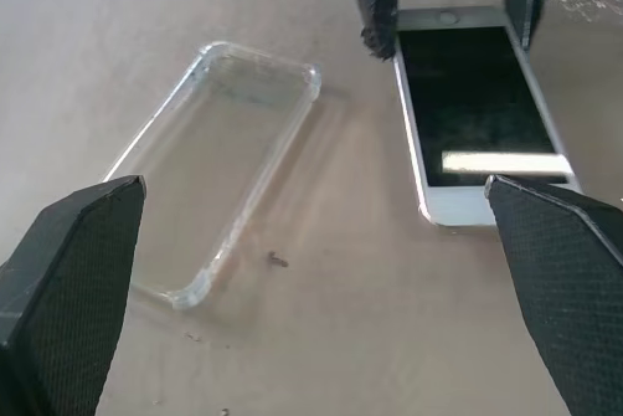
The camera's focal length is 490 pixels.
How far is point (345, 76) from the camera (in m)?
0.233
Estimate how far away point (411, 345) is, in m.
0.158
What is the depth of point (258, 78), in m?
0.233
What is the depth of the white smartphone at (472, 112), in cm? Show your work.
Physical size ≈ 5.7 cm
Endpoints: (406, 125), (543, 100)
Size in the image = √((543 - 406)² + (125 - 100)²) = 139 px
Depth = focal length · physical size / size in the image = 490 · 5.7 / 139 = 20.1 cm
